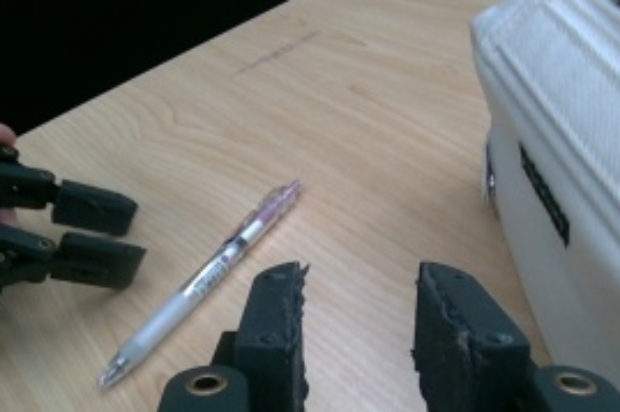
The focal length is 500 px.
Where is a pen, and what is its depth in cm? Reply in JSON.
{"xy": [277, 201], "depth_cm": 27.2}
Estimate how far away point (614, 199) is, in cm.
12.1
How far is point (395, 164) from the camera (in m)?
0.294
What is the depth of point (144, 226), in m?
0.288
